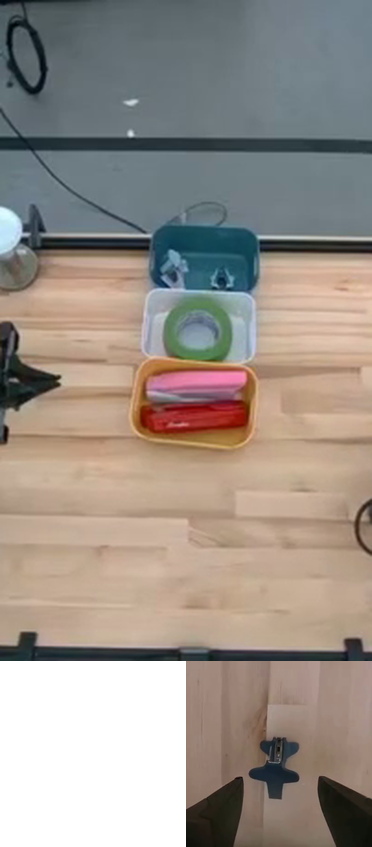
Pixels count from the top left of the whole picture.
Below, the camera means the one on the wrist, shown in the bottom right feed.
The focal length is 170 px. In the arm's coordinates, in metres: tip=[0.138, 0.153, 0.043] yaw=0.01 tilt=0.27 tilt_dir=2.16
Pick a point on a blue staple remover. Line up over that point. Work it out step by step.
Blue staple remover: at (275, 766)
Where the gripper would land: (283, 778)
Offset right in the image ≈ -0.006 m
Offset up in the image ≈ 0.010 m
Image right, in the arm's axes = (cos(yaw), sin(yaw)) = (cos(0.01), sin(0.01)) = (1.000, 0.010)
Image up, in the arm's axes = (-sin(yaw), cos(yaw)) = (-0.010, 1.000)
Move = offset right · image right + offset up · image up = -0.006 · (1.000, 0.010) + 0.010 · (-0.010, 1.000) = (-0.006, 0.010) m
Goal = tip + move = (0.138, 0.153) + (-0.006, 0.010) = (0.132, 0.163) m
Length of the move = √((-0.006)² + 0.010²) = 0.012 m
Lined up before the move (within 0.02 m)? 0.012 < 0.02, so yes
